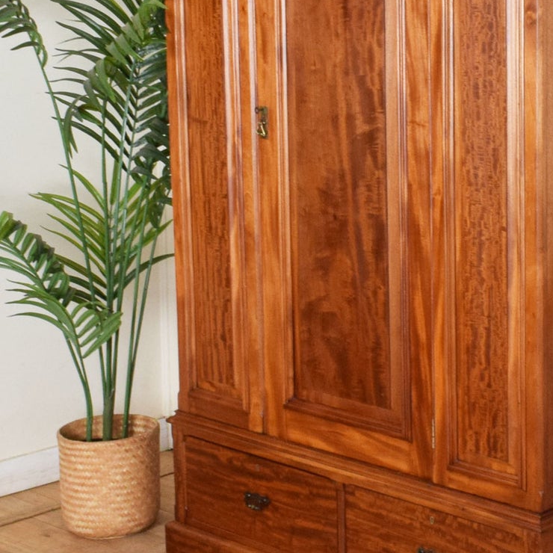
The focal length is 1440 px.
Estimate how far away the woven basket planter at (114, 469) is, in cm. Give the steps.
Edge pixels: (131, 414), (131, 534)
Physical span ≈ 33.5 cm
Span in the image = 534 - 414 = 120 px
Depth = focal length * physical span / span in the image = 1440 * 33.5 / 120 = 402.0 cm
